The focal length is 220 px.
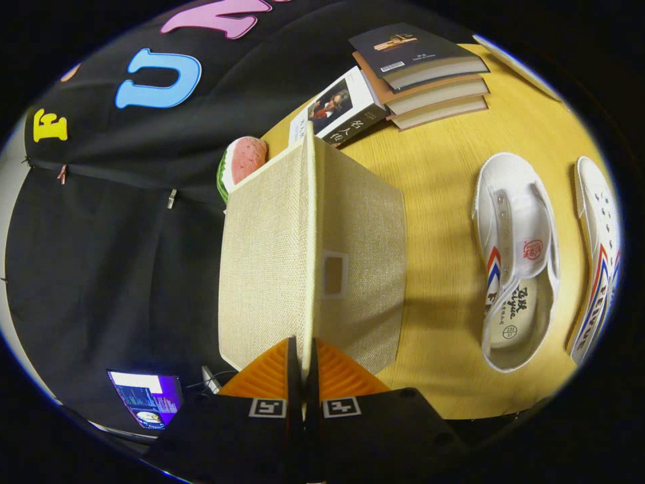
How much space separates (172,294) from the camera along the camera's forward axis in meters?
0.863

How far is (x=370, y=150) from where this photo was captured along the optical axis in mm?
359

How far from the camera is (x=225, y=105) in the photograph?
55.0 centimetres

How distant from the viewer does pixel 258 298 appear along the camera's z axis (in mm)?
185

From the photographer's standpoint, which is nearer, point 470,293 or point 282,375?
point 282,375

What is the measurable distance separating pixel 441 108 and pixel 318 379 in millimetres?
380

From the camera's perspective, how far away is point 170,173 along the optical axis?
0.828 metres

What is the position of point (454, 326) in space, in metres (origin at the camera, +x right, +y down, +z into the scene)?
(0.170, 0.119, 0.223)

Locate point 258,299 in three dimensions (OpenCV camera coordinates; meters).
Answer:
(-0.057, 0.059, 0.185)

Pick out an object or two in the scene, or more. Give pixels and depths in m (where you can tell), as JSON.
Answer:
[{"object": "watermelon-slice toy", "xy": [244, 161], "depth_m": 0.540}, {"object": "beige fabric storage box", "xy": [362, 269], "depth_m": 0.193}, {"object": "lit screen", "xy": [147, 396]}, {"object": "wooden table", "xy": [445, 202], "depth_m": 0.258}]

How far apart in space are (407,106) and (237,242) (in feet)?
1.034

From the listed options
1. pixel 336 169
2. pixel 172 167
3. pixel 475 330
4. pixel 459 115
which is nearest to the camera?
pixel 336 169

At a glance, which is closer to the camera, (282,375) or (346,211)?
(282,375)

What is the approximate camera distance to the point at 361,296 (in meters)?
0.191

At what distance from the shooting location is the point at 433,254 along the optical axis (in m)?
0.265

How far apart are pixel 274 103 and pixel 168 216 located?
0.809 m

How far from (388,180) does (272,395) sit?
343 millimetres

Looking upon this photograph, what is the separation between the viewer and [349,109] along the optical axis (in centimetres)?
29.9
